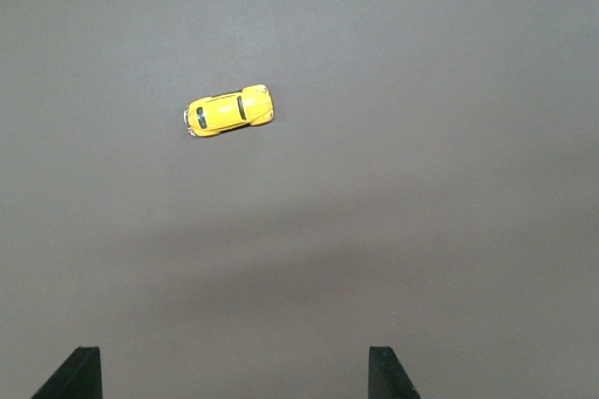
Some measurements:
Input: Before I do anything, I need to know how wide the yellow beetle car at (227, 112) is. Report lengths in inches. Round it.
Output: 2
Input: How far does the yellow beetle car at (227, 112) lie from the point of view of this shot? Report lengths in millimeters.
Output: 554
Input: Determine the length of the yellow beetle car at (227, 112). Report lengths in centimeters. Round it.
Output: 11
